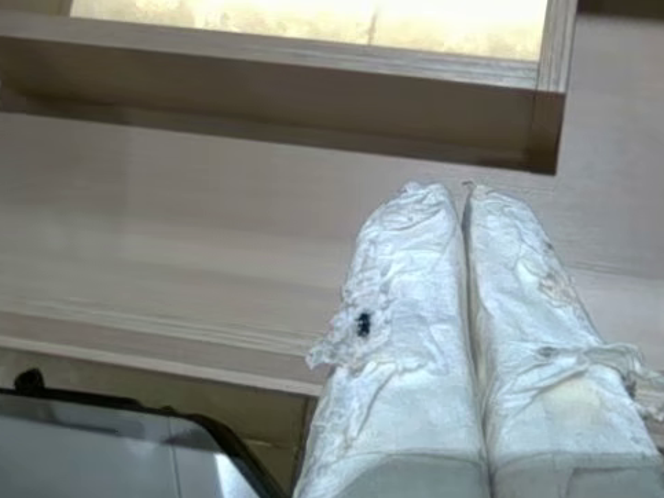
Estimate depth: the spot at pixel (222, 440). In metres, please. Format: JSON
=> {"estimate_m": 0.650}
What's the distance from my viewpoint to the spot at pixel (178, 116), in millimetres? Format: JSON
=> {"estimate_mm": 685}
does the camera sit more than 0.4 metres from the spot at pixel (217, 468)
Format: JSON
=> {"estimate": true}
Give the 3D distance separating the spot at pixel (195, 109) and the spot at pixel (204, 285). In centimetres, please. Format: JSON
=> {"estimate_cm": 13.3}
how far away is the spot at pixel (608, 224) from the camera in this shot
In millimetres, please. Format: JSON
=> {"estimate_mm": 617}
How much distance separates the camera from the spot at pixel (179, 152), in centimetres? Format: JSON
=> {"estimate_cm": 68.1}
